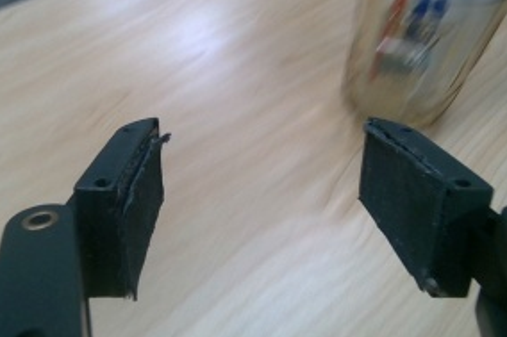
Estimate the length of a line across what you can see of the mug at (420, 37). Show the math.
True size ~ 6.8 cm
Endpoints: (358, 20), (481, 55)
Size in the image = sqrt((481 - 358)**2 + (55 - 20)**2) = 128 px
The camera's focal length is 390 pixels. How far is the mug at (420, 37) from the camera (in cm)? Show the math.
Distance from the camera = focal length * true size / size in the image = 390 * 6.8 / 128 = 20.7 cm
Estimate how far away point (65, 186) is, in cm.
23.7
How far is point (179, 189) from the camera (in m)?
0.233
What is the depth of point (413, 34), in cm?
19.8
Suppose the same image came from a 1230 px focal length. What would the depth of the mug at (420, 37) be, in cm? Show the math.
Distance from the camera = focal length * true size / size in the image = 1230 * 6.8 / 128 = 65.3 cm
